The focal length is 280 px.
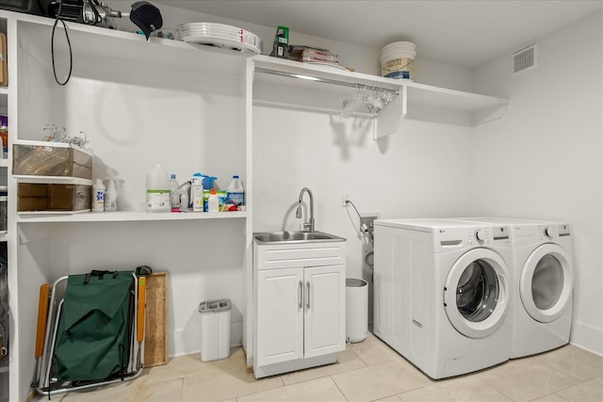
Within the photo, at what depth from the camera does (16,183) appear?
1.41 metres

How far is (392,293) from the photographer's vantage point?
209 centimetres

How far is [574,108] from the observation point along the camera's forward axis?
7.11 feet

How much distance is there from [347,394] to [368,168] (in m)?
1.71

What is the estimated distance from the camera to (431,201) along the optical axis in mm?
2803

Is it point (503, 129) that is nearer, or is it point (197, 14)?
point (197, 14)

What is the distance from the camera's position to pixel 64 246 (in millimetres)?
1786

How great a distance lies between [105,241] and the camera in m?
1.86

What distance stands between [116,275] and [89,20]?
4.76ft

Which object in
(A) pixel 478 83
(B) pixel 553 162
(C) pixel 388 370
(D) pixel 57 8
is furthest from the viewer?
(A) pixel 478 83

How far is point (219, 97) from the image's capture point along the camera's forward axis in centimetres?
208

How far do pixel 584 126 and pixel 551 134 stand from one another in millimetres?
210

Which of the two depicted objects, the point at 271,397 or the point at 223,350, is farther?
the point at 223,350

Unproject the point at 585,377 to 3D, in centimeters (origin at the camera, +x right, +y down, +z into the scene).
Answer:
(176, 109, 176)

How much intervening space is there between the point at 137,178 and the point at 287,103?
1.24 meters

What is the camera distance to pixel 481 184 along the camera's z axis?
288cm

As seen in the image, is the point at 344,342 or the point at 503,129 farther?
the point at 503,129

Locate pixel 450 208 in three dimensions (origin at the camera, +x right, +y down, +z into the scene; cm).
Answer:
(151, 8, 289)

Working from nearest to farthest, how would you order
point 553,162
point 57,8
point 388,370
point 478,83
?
point 57,8
point 388,370
point 553,162
point 478,83

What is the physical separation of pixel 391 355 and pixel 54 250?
233cm

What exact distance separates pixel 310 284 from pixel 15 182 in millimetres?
1643

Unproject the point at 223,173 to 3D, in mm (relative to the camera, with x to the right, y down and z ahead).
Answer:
(-573, -201, 2098)

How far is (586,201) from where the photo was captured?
2096mm
